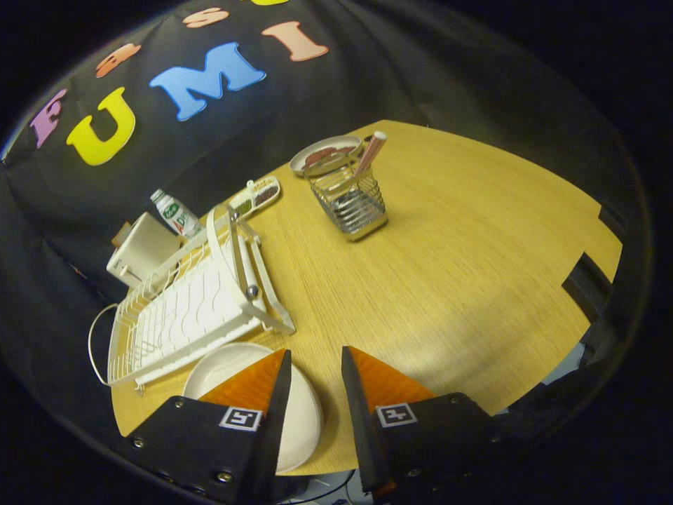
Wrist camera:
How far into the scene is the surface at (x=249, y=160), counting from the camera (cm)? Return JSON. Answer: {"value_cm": 70}
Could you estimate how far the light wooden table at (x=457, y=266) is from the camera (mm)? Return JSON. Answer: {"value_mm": 219}
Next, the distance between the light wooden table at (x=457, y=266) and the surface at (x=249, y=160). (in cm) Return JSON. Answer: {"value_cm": 75}
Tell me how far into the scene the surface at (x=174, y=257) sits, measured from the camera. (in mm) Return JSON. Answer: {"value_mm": 344}
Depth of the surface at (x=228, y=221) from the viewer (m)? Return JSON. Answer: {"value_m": 0.33}
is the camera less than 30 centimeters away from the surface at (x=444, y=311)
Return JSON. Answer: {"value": true}
